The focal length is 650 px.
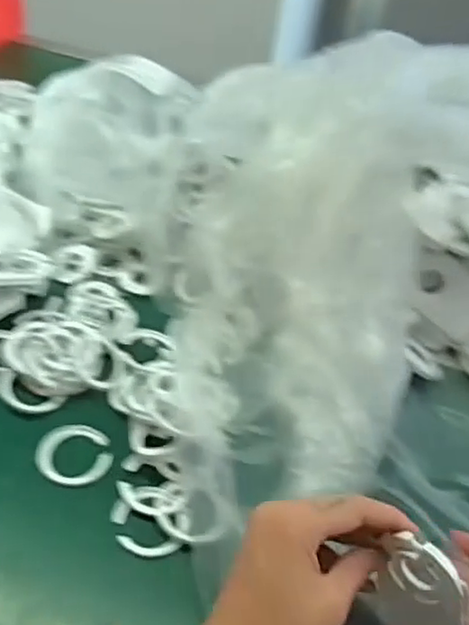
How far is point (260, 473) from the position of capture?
1.520 ft

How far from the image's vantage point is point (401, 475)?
501 millimetres

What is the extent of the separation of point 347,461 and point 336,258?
17.8 cm

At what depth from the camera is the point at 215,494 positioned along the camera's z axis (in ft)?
1.490

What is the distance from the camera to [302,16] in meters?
1.520

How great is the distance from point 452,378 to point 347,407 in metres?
0.184

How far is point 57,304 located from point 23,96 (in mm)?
386

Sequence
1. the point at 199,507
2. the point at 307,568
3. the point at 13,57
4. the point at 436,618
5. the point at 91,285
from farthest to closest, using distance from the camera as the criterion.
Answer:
1. the point at 13,57
2. the point at 91,285
3. the point at 199,507
4. the point at 436,618
5. the point at 307,568

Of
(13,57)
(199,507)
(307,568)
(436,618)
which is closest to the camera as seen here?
(307,568)

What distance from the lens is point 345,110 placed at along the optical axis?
0.537 meters

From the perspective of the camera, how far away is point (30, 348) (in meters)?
0.533

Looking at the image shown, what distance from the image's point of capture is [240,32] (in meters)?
1.126

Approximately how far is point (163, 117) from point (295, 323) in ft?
1.034

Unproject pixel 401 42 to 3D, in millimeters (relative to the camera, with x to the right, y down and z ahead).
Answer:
(200, -322, 779)

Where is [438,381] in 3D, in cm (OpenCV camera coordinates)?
(18.6, 6.3, 60.3)

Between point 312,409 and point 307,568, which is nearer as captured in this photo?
point 307,568

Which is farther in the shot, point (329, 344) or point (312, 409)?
point (329, 344)

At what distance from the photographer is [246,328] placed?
1.936 ft

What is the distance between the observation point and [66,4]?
111.7 cm

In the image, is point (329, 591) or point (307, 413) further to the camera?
point (307, 413)

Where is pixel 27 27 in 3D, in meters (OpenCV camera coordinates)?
(-0.373, -0.514, 1.141)

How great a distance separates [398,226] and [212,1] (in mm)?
726

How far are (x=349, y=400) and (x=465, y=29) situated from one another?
67.58 inches
